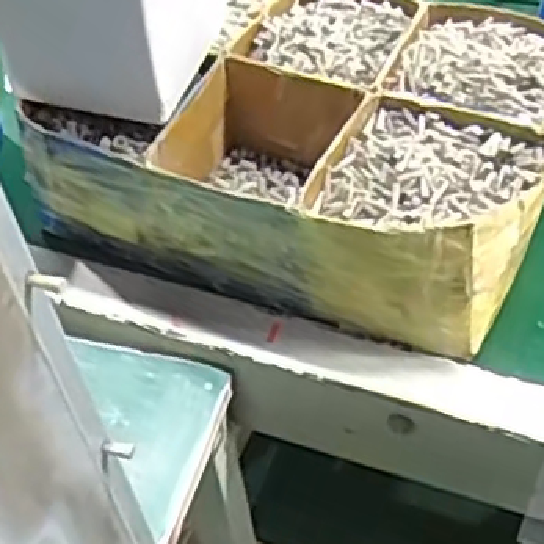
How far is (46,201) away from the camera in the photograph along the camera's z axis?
0.718 metres

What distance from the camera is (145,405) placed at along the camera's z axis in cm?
65.6

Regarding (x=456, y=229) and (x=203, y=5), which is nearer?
(x=456, y=229)

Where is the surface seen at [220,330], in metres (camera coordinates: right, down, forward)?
(-0.038, 0.042, 0.670)

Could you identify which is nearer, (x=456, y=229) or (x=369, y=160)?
(x=456, y=229)

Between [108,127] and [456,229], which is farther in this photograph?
[108,127]

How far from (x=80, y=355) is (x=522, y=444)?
1.069ft

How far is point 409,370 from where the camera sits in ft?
2.078

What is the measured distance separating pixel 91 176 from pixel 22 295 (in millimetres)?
336

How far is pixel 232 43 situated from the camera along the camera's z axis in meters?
0.750

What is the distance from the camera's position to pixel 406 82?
67.0 centimetres

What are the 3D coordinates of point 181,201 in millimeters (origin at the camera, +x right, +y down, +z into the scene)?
(-63, -49, 632)

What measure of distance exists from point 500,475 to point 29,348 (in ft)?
1.280

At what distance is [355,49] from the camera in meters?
0.713

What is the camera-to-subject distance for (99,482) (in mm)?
440

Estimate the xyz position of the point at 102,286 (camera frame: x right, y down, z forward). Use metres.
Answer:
(-0.131, 0.011, 0.711)

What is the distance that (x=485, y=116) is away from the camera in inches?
25.31

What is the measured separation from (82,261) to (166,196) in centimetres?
12.7

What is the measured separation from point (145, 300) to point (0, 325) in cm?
38.0

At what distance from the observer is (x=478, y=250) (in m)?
0.590

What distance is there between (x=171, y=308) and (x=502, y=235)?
0.265 m
